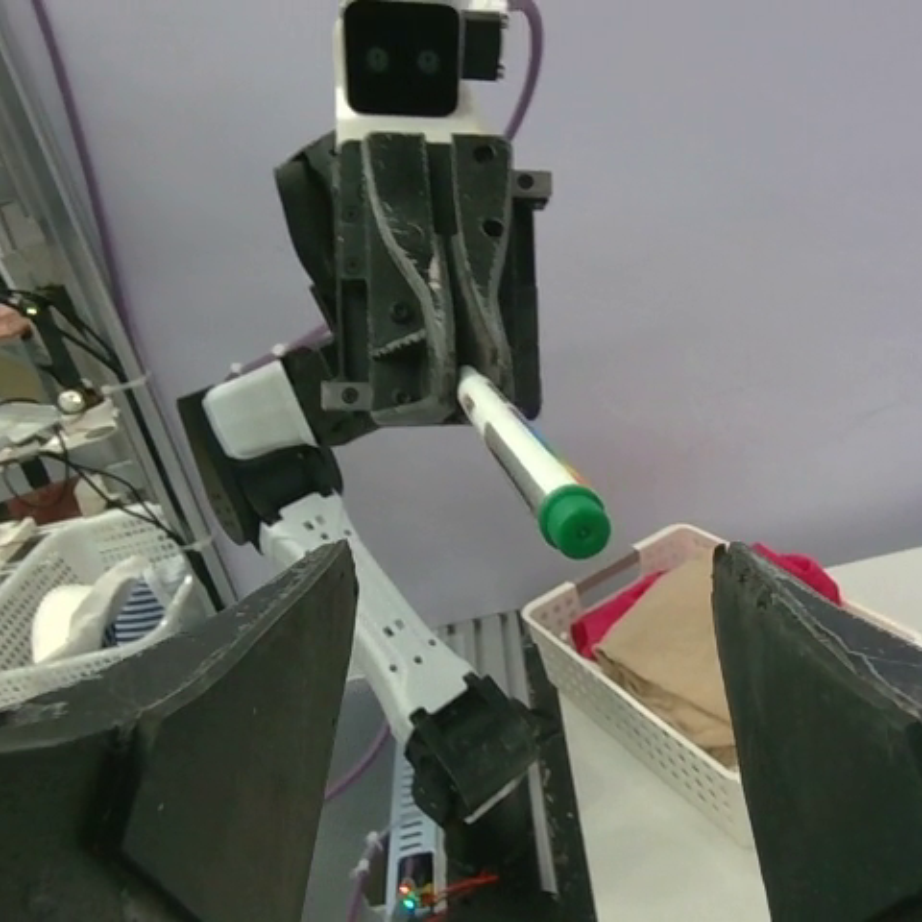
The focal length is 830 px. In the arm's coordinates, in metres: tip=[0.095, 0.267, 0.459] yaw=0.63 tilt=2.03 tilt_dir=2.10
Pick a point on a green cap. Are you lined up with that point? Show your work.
Green cap: at (577, 527)
Where the gripper would land if it went straight down: (532, 557)
Gap right in the image ≈ 0.011 m
Gap up in the image ≈ -0.019 m, ignoring height (the point only appears above the landing spot because of the viewpoint)
Image right, in the arm's axes = (cos(yaw), sin(yaw)) = (cos(0.63), sin(0.63)) = (0.808, 0.589)
Image up, in the arm's axes = (-sin(yaw), cos(yaw)) = (-0.589, 0.808)
Move = gap right × image right + gap up × image up = 0.011 × (0.808, 0.589) + (-0.019) × (-0.589, 0.808) = (0.020, -0.009) m
Goal = tip + move = (0.095, 0.267) + (0.020, -0.009) = (0.115, 0.258) m
Length of the move = √(0.020² + (-0.009)²) = 0.022 m
Lined up (within 0.02 m)? 0.022 ≥ 0.02, so no
